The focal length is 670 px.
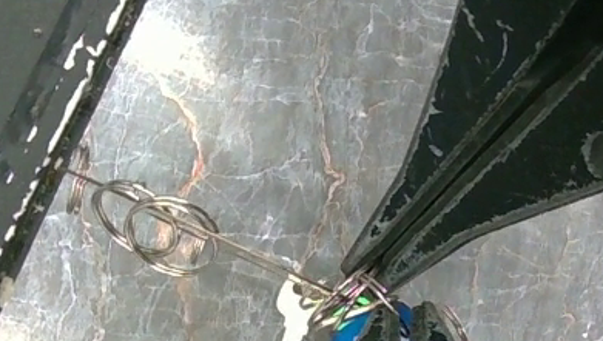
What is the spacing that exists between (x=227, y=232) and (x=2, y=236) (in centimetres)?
9.1

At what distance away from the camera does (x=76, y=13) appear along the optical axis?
12.10 inches

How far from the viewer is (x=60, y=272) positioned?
11.80 inches

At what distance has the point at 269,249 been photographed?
1.057 feet

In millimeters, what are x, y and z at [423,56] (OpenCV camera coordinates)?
(64, -59, 348)

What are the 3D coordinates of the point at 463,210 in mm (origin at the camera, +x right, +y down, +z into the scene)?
(31, 7, 122)

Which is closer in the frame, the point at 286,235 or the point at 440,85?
the point at 440,85

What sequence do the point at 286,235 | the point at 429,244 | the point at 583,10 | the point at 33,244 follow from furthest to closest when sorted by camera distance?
the point at 286,235 → the point at 33,244 → the point at 429,244 → the point at 583,10

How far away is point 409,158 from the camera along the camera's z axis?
0.422ft

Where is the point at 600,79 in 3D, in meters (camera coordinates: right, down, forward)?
(0.040, -0.012, 0.086)

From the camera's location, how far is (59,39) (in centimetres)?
30.5

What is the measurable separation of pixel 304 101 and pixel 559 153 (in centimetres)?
23.5

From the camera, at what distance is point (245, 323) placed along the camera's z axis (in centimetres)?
31.7

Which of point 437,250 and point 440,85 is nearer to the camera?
point 440,85

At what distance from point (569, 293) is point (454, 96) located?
0.295 metres

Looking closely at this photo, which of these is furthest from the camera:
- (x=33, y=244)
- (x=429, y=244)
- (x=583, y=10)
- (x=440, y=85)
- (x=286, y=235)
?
(x=286, y=235)

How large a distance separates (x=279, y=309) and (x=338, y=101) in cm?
10.5

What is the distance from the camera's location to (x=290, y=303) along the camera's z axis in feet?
1.060

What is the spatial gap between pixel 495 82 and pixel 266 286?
0.762ft

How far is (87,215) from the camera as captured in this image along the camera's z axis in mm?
304

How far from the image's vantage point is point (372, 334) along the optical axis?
11.9 centimetres

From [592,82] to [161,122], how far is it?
0.247 m

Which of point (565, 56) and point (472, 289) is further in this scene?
point (472, 289)
